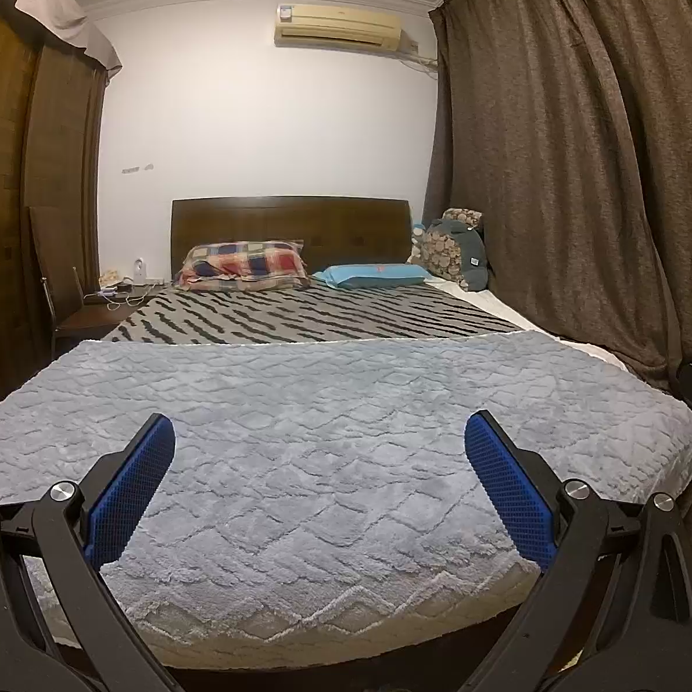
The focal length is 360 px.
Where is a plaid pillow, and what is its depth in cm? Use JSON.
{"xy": [241, 265], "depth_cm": 171.6}
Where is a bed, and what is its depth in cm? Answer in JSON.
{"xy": [322, 405], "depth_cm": 64.0}
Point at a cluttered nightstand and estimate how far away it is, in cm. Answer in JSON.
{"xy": [117, 295], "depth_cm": 173.3}
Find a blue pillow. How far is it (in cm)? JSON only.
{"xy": [370, 276], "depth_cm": 177.3}
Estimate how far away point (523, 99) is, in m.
1.182
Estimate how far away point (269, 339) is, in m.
1.047
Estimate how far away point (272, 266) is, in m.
1.729
